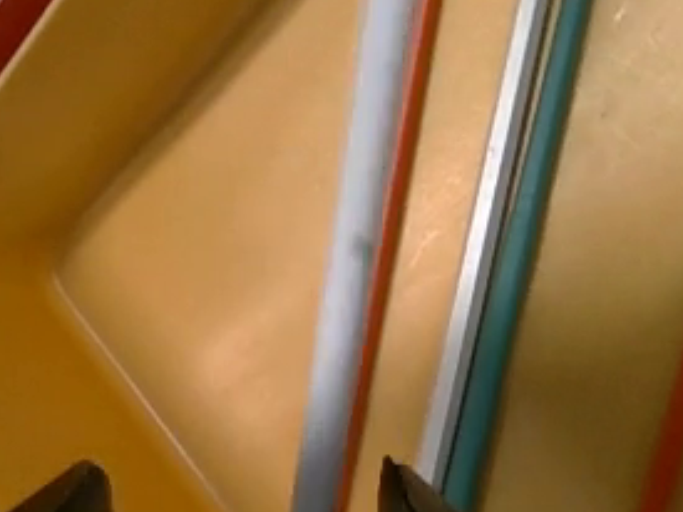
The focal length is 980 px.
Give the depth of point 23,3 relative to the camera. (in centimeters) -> 17.6 cm
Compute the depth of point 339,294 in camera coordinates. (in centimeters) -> 21.6 cm
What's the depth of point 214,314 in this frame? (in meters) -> 0.231 m
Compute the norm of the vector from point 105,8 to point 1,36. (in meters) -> 0.020 m
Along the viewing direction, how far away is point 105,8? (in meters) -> 0.183 m
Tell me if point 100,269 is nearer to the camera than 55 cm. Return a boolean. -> true
